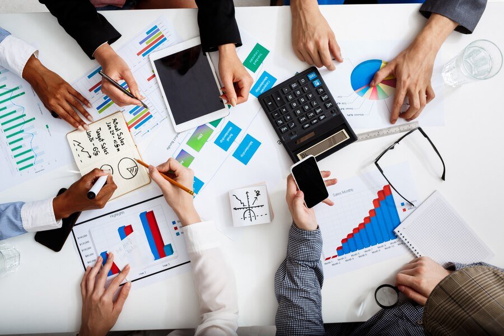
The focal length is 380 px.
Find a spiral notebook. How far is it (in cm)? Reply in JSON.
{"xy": [442, 234], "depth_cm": 90.5}
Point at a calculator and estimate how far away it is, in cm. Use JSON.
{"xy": [306, 117], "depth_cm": 90.3}
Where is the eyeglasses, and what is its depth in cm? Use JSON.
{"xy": [392, 148], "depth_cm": 91.6}
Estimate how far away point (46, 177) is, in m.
0.919
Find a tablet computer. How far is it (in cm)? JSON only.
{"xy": [189, 85], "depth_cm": 91.7}
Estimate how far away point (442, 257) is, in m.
0.903
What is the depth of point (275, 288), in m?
0.884
